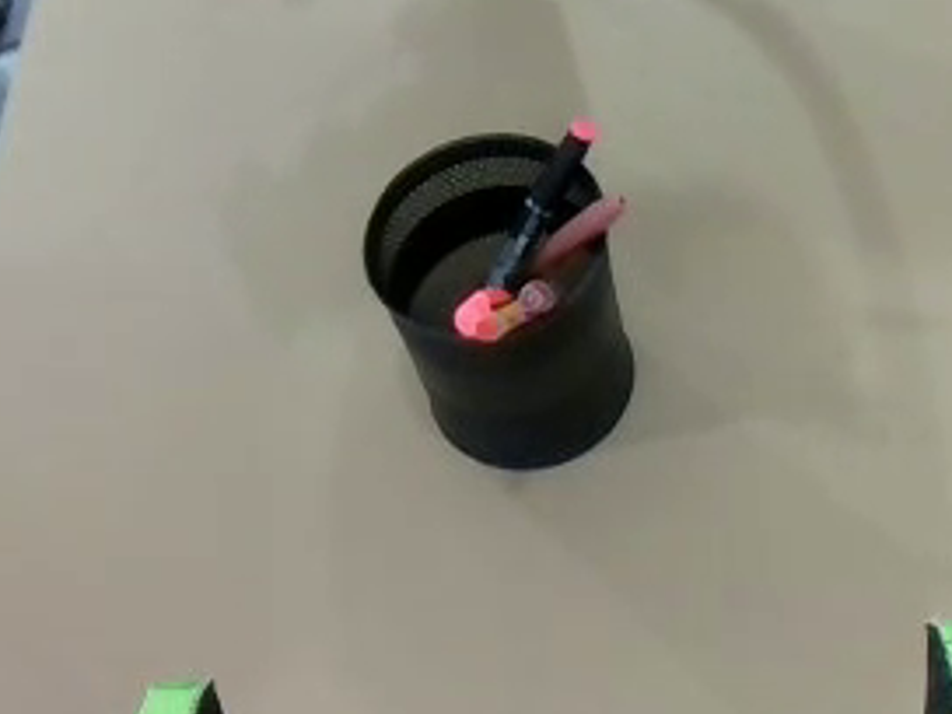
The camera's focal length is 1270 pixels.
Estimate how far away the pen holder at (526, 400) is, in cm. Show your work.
Physical size ≈ 12.5 cm
Edges: (433, 151), (576, 455)
Apparent size = sqrt((576 - 433)^2 + (455 - 151)^2) = 336 px
Distance from the camera = focal length * physical size / apparent size = 1270 * 12.5 / 336 = 47.2 cm
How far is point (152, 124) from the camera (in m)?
0.606
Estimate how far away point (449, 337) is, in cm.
39.8
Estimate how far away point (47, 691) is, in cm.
45.9
